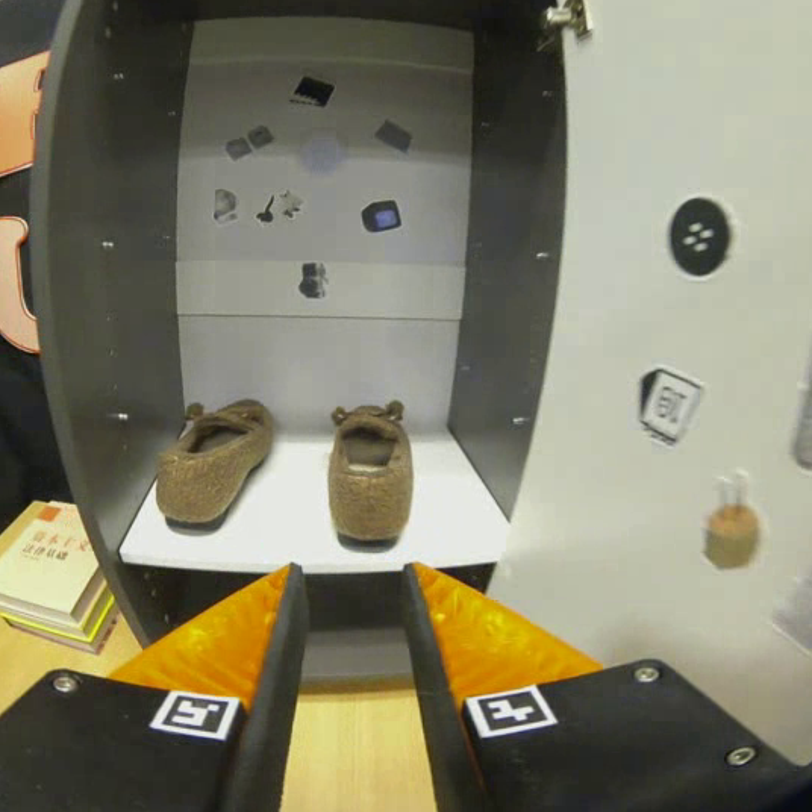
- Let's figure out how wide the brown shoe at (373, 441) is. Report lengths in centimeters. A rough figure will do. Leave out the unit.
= 6
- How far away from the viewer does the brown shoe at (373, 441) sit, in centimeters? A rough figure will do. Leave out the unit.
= 46
